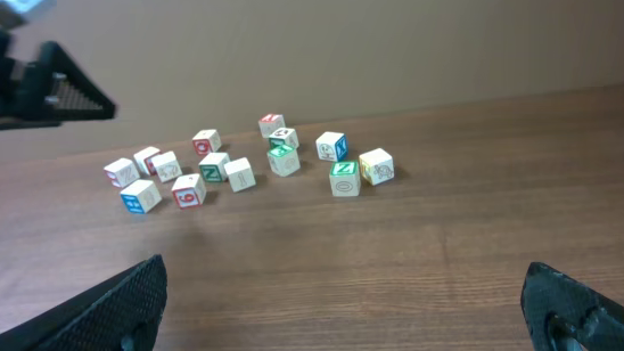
(1) If you cut out the green-faced cube located at (344, 178) and the baseball cube located at (190, 189) and pasted them in a row keeping their left-to-right order, which would be leftmost, the green-faced cube located at (344, 178) or the baseball cube located at (190, 189)?
Solution: The baseball cube.
(2) If the baseball cube located at (190, 189) is pushed straight away from the green-faced cube located at (344, 178), which way does the baseball cube located at (190, 189) slide in the image, right or left?
Solution: Left.
